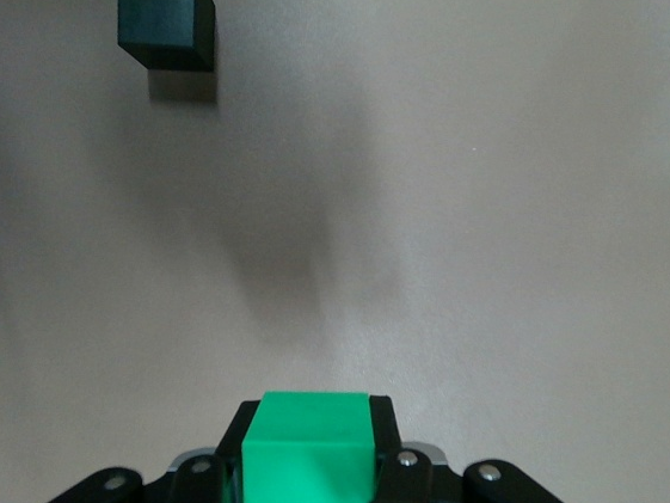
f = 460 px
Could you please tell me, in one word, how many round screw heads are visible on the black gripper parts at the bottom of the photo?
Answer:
Four
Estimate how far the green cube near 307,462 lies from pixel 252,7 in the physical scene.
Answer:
The distance is about 22.0 cm.
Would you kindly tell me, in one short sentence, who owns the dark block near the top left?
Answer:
I can't tell from the photo who owns the dark block.
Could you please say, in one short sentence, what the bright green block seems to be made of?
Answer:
It seems to be made of smooth plastic.
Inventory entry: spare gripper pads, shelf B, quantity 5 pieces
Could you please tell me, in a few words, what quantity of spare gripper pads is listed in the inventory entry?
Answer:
5 pieces
